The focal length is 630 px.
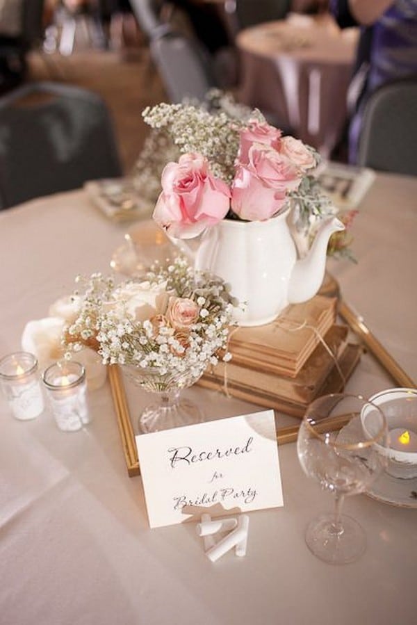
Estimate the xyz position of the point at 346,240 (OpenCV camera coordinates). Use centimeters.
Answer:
(28, -15, 129)

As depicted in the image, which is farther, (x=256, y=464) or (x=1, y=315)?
(x=1, y=315)

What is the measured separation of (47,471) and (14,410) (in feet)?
0.44

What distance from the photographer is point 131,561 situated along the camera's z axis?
0.81 meters

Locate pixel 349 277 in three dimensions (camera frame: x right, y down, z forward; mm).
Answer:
(315, -79, 1406)

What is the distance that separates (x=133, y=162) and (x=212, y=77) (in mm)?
1623

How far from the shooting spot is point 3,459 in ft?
3.16

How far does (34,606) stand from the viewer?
765 millimetres

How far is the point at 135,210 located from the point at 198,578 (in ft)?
3.45

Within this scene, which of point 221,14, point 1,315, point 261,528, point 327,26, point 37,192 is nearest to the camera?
point 261,528

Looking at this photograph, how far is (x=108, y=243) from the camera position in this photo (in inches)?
61.4

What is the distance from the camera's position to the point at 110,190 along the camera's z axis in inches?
69.5

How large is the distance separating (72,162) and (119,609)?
163 centimetres

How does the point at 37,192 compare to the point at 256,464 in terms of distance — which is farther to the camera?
the point at 37,192

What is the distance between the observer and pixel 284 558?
80 cm

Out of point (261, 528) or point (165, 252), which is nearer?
point (261, 528)

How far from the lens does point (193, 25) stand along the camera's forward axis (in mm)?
5223

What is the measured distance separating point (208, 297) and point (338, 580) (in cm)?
40

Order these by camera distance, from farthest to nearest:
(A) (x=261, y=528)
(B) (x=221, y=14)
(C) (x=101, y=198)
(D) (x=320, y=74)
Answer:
(B) (x=221, y=14)
(D) (x=320, y=74)
(C) (x=101, y=198)
(A) (x=261, y=528)

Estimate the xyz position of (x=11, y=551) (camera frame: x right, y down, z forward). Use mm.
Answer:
(-261, 316, 831)

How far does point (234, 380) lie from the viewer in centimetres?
103

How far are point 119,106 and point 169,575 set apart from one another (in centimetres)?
534

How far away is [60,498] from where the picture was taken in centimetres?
90
